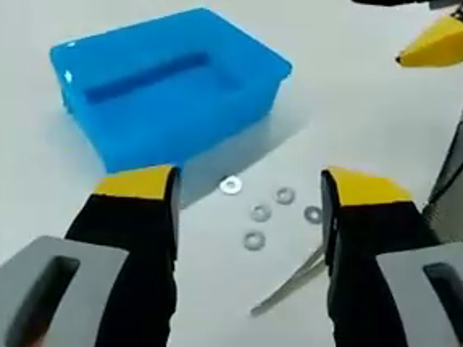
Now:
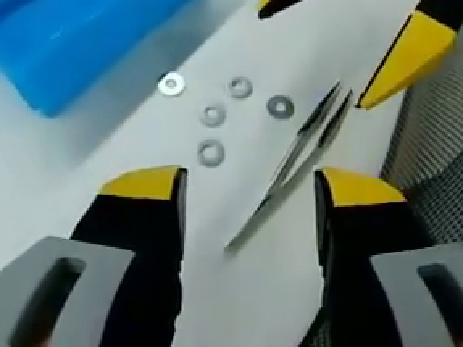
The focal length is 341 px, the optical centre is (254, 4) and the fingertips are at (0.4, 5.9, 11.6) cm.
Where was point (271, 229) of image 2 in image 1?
[290, 303]
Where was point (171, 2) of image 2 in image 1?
[239, 122]
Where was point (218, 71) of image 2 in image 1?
[269, 181]
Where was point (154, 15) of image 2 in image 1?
[224, 129]
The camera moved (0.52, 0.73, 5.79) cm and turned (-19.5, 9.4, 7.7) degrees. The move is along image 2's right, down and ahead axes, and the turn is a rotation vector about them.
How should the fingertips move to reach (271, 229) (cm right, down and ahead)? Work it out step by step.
Match in image 1: (290, 303)
Lens distortion: too large to triangulate
Estimated depth ≈ 14.0 cm
Right of the camera ≈ 0.8 cm
Down from the camera ≈ 11.0 cm
Offset = (right, down, depth) − fingertips = (0.8, 11.0, 14.0) − (0.4, 5.9, 11.6) = (0.4, 5.1, 2.4) cm
Would the fingertips close on that exact spot? no
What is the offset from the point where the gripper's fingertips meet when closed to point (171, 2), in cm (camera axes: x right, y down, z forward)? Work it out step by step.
Match in image 1: (239, 122)
Lens distortion: too large to triangulate
Estimated depth ≈ 22.1 cm
Right of the camera = (x − centre x) × depth ÷ focal length = (171 − 254) × 22.1 ÷ 341 = -5.4 cm
Down from the camera = (y − centre y) × depth ÷ focal length = (2 − 4) × 22.1 ÷ 341 = -0.1 cm
Offset = (right, down, depth) − fingertips = (-5.4, -0.1, 22.1) − (0.4, 5.9, 11.6) = (-5.8, -6.0, 10.5) cm
Would the fingertips close on that exact spot? no
